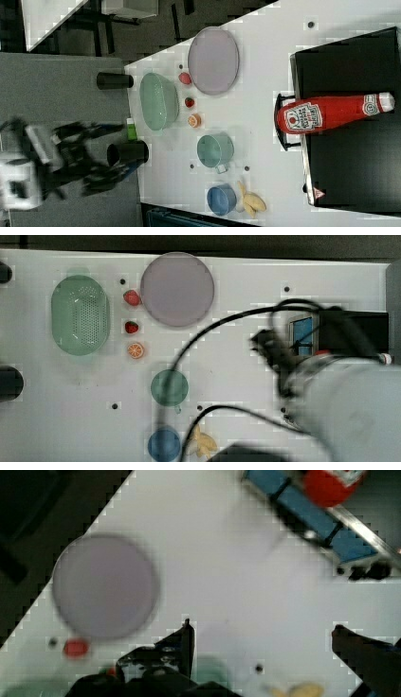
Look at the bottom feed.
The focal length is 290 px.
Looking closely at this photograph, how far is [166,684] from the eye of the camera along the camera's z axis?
0.094m

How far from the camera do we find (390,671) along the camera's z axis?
119 millimetres

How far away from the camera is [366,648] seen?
0.137 meters

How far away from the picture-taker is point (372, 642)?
13.5cm
